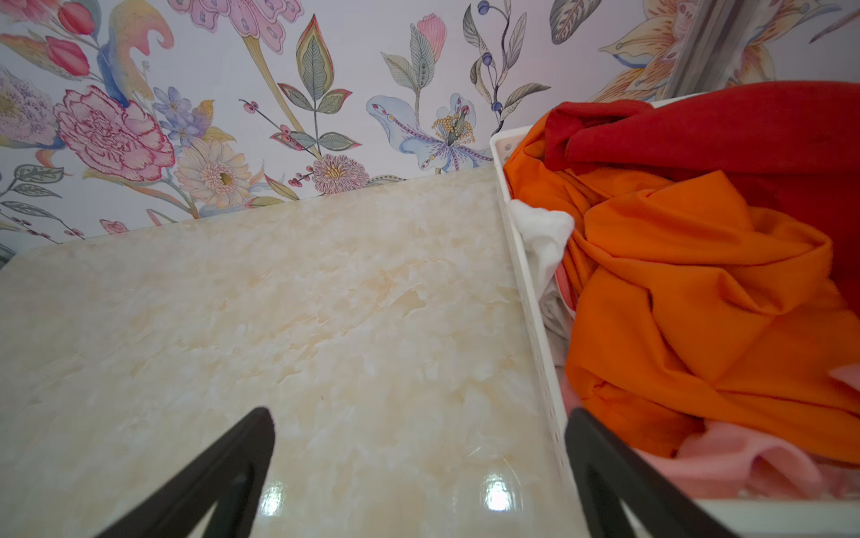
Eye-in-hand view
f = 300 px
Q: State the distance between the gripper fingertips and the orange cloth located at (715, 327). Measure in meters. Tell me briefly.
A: 0.216 meters.
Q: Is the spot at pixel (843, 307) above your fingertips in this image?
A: Yes.
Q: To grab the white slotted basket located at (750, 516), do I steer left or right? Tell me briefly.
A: It's right for the white slotted basket.
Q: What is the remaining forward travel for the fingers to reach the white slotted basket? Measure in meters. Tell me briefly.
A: The white slotted basket is 0.020 meters ahead.
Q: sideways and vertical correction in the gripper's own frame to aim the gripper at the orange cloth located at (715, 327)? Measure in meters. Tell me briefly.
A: Go 0.191 meters right and 0.037 meters down.
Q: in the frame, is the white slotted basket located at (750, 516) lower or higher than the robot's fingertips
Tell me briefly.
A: In the frame, the white slotted basket located at (750, 516) appears lower than the robot's fingertips.
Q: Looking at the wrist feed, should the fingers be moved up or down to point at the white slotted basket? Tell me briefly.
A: I'd say down.
